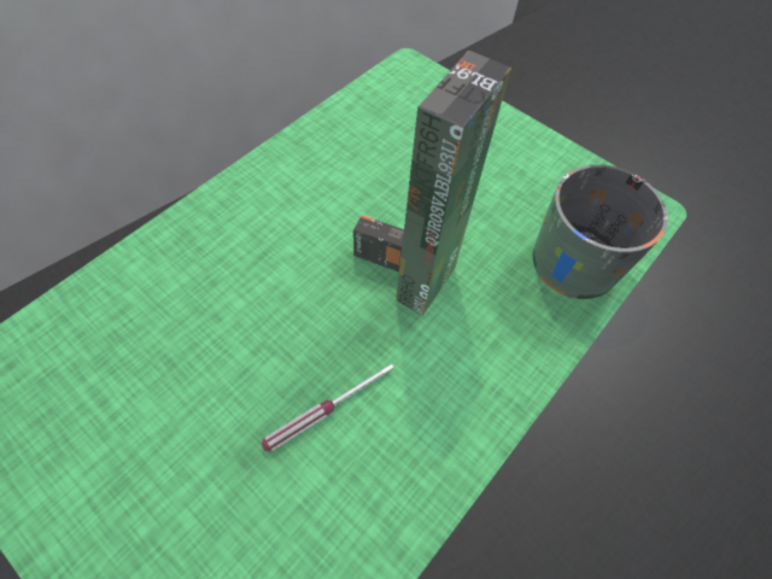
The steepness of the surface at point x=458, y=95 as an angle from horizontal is 0°.
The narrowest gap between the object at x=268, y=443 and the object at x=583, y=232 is 17.1 centimetres.
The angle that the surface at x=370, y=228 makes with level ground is 2°.
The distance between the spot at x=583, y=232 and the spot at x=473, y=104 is 28.4 centimetres.
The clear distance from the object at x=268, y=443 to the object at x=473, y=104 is 5.8 centimetres.
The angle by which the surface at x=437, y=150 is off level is 90°.
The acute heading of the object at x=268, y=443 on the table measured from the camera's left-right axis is 34°.
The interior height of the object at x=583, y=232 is 8.4 centimetres.
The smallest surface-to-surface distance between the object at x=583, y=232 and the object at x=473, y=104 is 7.4 centimetres.
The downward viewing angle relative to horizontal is 59°.
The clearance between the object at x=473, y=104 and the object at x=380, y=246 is 0.8 centimetres.
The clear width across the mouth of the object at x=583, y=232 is 8.8 centimetres.
